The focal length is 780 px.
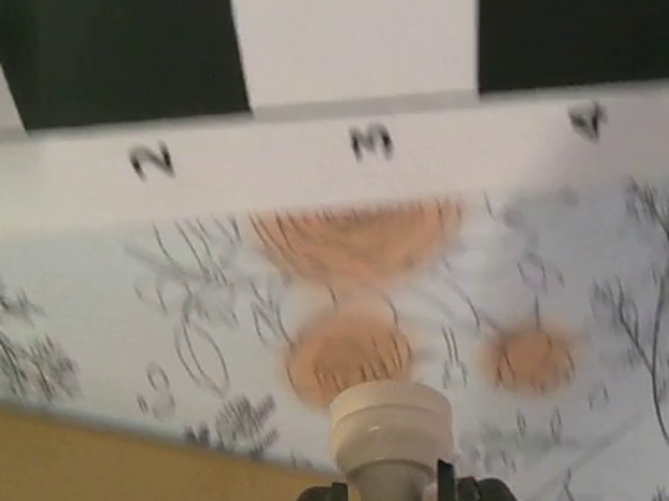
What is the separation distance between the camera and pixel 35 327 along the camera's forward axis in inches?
6.15

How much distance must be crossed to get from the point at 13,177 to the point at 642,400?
13.9 cm

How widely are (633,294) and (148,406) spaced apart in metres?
0.10

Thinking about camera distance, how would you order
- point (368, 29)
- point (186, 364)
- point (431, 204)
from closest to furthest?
point (368, 29) → point (431, 204) → point (186, 364)

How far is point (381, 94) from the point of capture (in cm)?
12.6

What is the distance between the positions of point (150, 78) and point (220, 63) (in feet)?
0.04

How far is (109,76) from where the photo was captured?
124mm

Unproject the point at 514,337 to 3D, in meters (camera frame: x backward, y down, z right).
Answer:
(-0.161, 0.018, 0.038)

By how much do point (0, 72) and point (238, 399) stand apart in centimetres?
8.2

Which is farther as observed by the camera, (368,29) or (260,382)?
(260,382)

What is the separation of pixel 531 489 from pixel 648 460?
30 mm

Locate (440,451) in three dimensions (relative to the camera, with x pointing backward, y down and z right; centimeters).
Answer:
(-9.3, 2.4, 1.3)

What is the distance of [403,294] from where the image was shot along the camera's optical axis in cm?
15.3

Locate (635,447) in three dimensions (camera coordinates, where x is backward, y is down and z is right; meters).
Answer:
(-0.183, 0.048, 0.073)

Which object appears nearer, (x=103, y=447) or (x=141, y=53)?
(x=141, y=53)

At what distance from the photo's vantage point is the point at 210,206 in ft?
0.45

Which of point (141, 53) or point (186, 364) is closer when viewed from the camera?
point (141, 53)

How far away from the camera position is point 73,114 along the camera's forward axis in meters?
0.13

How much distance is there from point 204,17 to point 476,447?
0.12m

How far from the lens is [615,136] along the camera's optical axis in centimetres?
13.1

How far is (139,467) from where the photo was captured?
16.8 centimetres

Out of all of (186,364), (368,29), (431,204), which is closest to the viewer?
(368,29)

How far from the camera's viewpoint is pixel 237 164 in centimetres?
13.4
